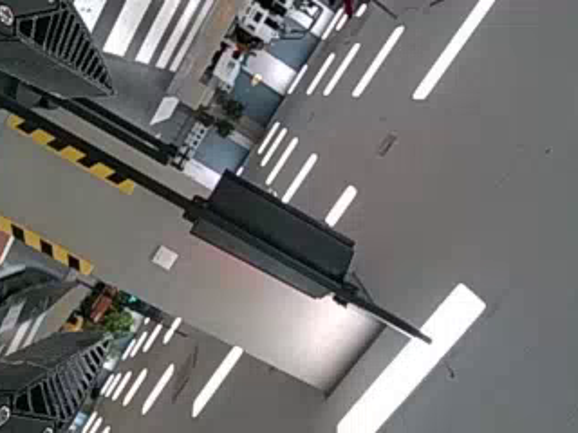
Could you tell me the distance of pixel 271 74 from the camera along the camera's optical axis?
1196.4 centimetres

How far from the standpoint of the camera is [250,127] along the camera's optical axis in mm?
12208

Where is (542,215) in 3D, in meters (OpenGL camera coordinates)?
(1.315, 0.005, -2.136)

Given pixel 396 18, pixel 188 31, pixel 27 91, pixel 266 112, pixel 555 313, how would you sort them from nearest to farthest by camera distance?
pixel 555 313, pixel 27 91, pixel 188 31, pixel 396 18, pixel 266 112

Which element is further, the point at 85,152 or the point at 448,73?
the point at 448,73

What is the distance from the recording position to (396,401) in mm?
2281

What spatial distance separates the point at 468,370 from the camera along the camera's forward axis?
199.7cm

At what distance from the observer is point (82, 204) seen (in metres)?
2.235

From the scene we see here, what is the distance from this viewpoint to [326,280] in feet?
5.760

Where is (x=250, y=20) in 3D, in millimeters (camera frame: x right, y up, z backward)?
(-852, 4251, -8364)

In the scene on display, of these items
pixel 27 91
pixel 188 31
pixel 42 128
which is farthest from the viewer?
pixel 188 31

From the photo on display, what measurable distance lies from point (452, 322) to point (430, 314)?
0.192m

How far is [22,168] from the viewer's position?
83.96 inches

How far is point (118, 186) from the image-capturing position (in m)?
2.249

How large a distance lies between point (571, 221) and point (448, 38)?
3266 millimetres

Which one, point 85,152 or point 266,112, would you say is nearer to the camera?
point 85,152

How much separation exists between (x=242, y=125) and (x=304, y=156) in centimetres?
549.0

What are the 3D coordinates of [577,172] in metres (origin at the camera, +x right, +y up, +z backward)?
(1.463, 0.227, -2.105)

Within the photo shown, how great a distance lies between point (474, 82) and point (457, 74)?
0.383 meters

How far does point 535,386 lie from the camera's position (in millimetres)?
1686

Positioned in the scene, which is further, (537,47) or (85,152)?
(537,47)

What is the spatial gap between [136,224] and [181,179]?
567mm

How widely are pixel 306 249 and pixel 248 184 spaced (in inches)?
15.42
